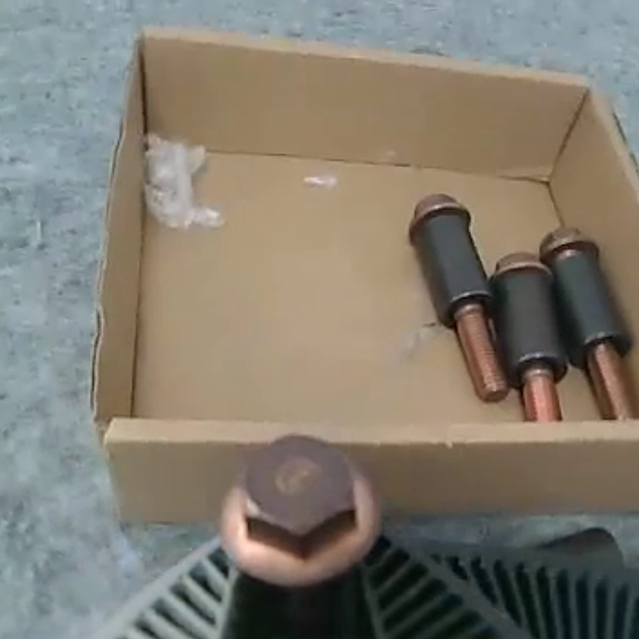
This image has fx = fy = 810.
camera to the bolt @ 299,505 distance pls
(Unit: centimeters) 10.4 cm
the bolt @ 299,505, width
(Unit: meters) 0.019 m
